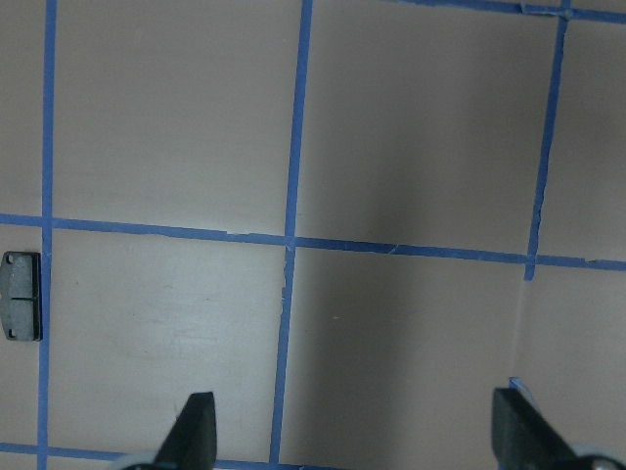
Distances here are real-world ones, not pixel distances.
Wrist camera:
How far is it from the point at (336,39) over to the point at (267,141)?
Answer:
4.6 in
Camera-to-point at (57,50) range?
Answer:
16.8 in
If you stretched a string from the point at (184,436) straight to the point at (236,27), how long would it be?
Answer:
15.7 in
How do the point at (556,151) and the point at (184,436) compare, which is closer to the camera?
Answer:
The point at (184,436)
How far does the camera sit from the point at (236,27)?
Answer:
16.9 in
